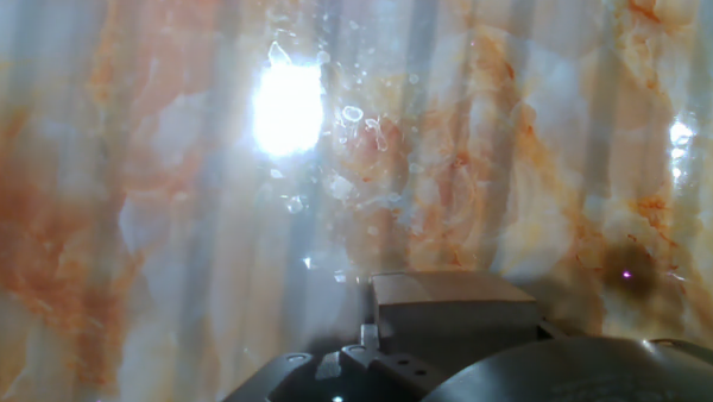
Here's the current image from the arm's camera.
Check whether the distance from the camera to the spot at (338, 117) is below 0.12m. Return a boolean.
False
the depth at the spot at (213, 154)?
25.3cm.
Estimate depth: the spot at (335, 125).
25.4cm.
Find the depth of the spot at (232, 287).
25.4cm.
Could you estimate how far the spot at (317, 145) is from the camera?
25.4cm.
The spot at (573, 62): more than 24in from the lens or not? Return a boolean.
False
